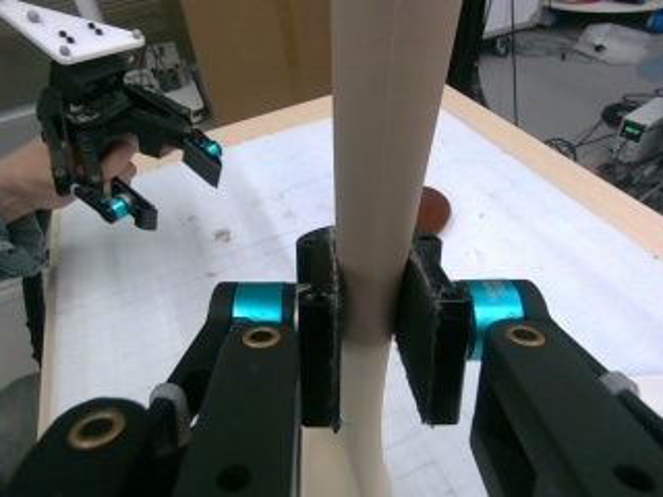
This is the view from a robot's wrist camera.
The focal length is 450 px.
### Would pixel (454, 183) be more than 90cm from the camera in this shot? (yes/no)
no

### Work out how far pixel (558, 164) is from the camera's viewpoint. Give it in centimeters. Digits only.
51.3

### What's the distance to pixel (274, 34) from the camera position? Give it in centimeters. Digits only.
177.4

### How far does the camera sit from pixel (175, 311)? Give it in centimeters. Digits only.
39.9

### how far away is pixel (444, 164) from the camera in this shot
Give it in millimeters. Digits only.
522

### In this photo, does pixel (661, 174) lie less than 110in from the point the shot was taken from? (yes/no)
yes

